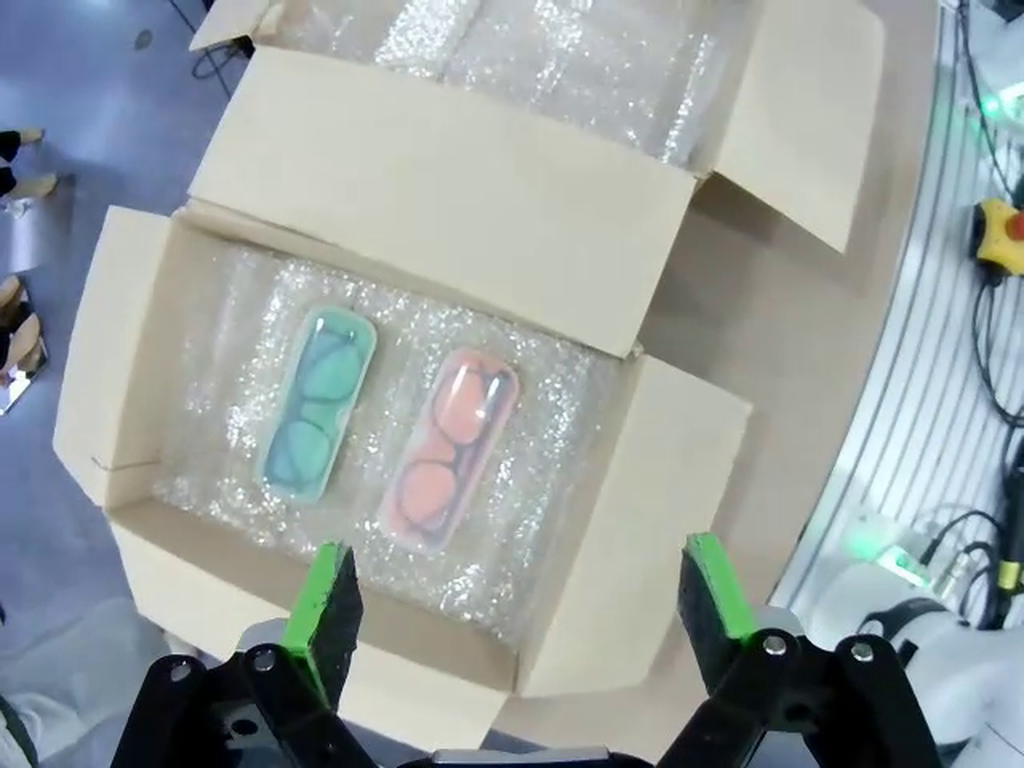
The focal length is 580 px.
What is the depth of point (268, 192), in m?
0.40
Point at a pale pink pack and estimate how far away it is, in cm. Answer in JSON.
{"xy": [450, 444], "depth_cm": 45.8}
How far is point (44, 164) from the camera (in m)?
1.39
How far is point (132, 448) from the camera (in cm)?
41.3
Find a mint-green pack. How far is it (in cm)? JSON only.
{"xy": [317, 402], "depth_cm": 46.1}
